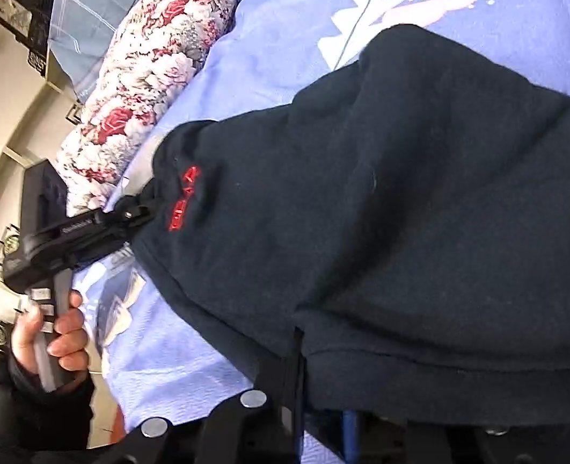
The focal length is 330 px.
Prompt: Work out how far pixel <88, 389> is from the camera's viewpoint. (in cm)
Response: Approx. 27.8 cm.

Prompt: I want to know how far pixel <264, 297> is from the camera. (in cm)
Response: Approx. 14.8 cm.

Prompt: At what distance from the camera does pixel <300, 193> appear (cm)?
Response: Approx. 16.9 cm.

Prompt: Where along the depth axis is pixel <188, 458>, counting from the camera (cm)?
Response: Approx. 6.1 cm.

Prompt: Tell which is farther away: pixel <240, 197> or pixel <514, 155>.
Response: Pixel <240, 197>.

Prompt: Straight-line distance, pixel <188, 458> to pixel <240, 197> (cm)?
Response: Approx. 15.8 cm.

